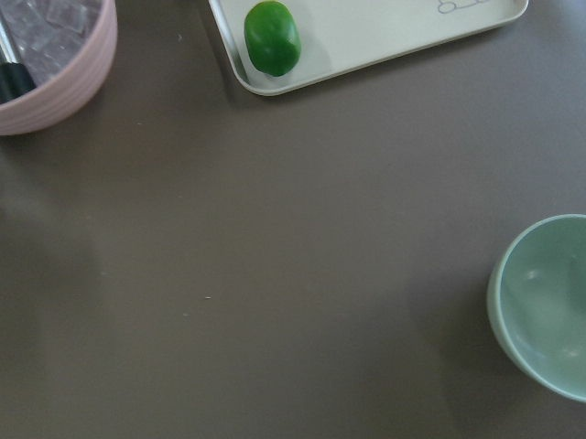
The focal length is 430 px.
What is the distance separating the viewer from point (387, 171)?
384 mm

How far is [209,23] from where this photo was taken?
416mm

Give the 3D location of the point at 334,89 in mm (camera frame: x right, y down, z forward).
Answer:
(39, -126, 403)

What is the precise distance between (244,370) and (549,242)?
0.280 m

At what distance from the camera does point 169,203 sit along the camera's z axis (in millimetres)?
370

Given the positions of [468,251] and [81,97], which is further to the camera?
[468,251]

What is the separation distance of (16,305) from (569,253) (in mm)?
468

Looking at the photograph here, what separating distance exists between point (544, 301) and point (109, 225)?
375 mm

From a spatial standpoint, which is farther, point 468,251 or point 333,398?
point 468,251

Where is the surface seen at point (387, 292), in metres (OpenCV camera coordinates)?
(0.079, 0.059, 0.358)

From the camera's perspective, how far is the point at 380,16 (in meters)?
0.423

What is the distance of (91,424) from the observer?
0.324m

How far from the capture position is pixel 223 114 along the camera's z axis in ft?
1.287

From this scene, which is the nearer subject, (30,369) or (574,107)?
(30,369)

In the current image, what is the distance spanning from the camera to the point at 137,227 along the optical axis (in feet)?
1.194

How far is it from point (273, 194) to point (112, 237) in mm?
142

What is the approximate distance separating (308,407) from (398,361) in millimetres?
81

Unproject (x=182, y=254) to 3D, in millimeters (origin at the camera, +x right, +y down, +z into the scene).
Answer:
(-93, 28, 359)

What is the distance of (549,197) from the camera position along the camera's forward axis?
383 mm

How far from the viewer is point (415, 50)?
41.2 cm

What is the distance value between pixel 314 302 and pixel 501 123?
24.3 cm
